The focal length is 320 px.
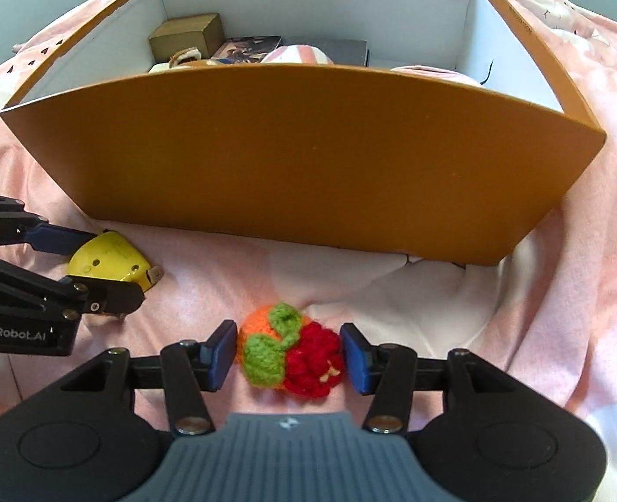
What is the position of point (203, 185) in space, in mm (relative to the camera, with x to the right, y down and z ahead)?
(-50, -32, 150)

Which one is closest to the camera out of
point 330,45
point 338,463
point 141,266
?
point 338,463

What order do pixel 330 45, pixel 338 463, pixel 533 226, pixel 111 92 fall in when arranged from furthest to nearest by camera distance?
pixel 330 45 → pixel 533 226 → pixel 111 92 → pixel 338 463

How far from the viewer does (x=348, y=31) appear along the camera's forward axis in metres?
0.26

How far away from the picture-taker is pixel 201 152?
0.423 feet

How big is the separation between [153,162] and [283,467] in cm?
13.8

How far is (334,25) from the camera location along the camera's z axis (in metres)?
0.26

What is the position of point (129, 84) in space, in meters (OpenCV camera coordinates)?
(-0.065, -0.062, 0.096)

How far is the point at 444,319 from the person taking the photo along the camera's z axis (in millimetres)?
171

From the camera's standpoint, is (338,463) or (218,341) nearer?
(338,463)

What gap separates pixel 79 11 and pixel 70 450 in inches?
25.13

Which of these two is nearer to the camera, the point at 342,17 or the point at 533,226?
the point at 533,226

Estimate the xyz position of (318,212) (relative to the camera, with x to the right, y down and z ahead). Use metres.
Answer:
(0.005, -0.019, 0.158)

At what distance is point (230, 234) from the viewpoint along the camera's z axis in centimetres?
18.9

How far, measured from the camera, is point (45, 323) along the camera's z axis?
0.301 ft

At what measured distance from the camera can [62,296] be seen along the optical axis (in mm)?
112

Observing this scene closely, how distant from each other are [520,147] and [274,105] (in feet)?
0.30

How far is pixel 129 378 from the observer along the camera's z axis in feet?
0.23

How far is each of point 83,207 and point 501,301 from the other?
0.893 ft

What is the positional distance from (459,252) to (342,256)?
68 mm

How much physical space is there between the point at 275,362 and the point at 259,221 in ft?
0.26

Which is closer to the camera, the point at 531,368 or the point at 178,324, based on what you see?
the point at 531,368

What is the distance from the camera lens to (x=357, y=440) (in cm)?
5.0
